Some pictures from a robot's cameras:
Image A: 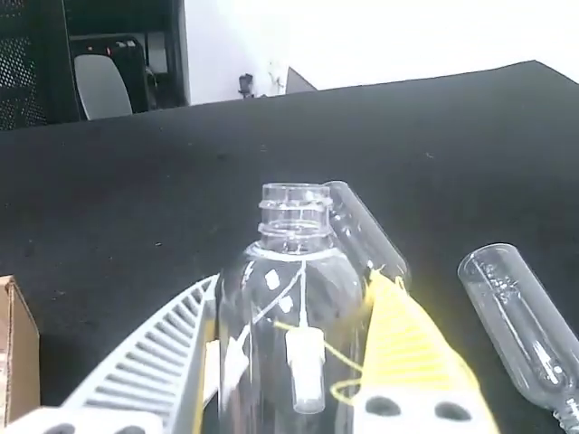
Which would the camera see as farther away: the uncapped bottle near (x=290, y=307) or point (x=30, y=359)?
Point (x=30, y=359) is farther.
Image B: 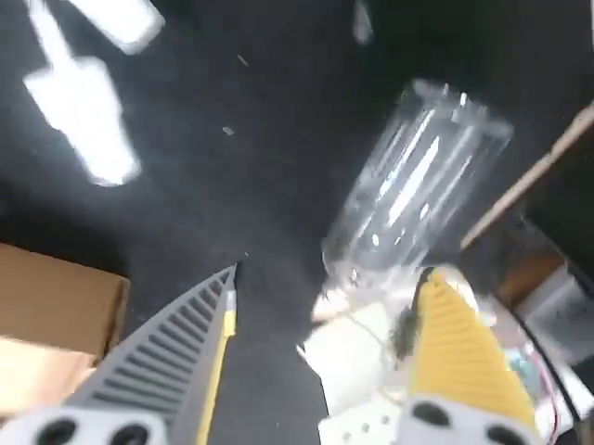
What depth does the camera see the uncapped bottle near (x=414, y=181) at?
8 inches.
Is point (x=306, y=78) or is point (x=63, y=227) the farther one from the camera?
Farther: point (x=63, y=227)
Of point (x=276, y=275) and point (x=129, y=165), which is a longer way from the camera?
I think point (x=276, y=275).
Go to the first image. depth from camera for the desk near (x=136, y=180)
15 inches from the camera.
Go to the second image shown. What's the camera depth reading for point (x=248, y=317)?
It's about 9 inches away.
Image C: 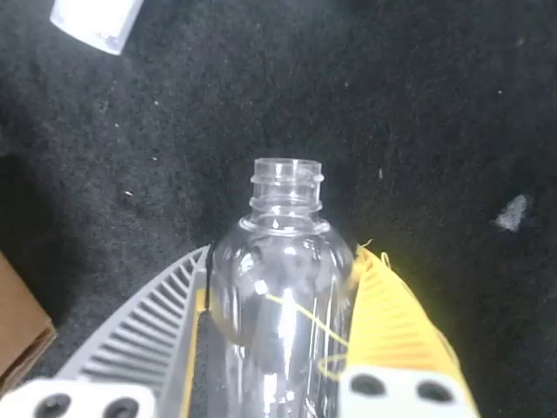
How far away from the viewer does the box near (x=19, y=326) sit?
Roughly 5 inches.
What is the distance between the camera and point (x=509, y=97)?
5 inches or so.
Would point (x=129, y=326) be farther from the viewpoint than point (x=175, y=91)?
No
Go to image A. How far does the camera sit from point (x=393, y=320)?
Roughly 4 inches from the viewpoint.
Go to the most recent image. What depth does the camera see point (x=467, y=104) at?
That's 5 inches.
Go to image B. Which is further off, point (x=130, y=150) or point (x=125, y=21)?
That would be point (x=130, y=150).
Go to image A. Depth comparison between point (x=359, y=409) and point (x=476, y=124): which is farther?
Point (x=476, y=124) is further away.
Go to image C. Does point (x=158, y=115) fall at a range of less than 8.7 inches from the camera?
Yes
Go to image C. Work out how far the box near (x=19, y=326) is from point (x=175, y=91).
It comes to 4 inches.
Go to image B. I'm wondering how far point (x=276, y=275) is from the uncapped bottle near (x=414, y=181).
I get 3 inches.
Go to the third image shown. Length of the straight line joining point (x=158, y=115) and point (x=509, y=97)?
4 inches
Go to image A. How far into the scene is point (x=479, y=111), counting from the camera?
Depth: 22 inches.
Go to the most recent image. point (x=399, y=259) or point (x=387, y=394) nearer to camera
Point (x=387, y=394), I think.
